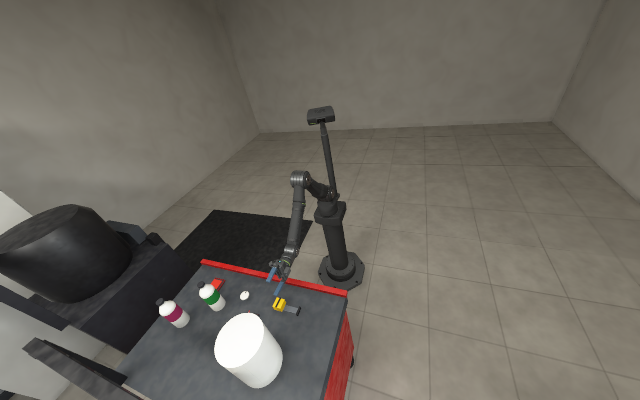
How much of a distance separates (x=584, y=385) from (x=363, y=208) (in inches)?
85.63

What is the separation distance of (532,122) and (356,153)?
10.217ft

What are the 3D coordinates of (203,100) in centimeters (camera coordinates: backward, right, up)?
(-433.7, -223.5, 190.9)

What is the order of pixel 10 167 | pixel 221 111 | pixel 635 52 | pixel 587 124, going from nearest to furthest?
pixel 10 167, pixel 635 52, pixel 587 124, pixel 221 111

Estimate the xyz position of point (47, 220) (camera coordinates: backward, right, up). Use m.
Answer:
(-1.300, -1.568, -0.118)

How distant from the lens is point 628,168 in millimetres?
2469

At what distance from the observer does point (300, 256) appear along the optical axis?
2549 millimetres

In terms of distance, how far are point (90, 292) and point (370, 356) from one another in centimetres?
191.4

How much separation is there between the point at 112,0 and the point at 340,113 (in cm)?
383.6

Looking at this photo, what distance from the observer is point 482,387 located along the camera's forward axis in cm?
145.8

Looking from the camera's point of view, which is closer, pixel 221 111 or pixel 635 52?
pixel 635 52

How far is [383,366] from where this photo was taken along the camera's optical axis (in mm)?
1633

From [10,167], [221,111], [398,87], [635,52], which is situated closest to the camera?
[10,167]

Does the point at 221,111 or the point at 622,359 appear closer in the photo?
the point at 622,359

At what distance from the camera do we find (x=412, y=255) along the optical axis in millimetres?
2309

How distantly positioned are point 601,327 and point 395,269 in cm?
140.7

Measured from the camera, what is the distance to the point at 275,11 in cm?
419.2

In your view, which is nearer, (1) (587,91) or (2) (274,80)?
(1) (587,91)

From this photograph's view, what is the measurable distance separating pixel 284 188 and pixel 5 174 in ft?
9.68

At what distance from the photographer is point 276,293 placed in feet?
3.69

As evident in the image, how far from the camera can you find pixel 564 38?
325.9 centimetres

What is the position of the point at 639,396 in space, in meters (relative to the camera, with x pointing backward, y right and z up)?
(-1.314, 1.858, -1.143)

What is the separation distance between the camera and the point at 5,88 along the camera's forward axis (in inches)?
87.82
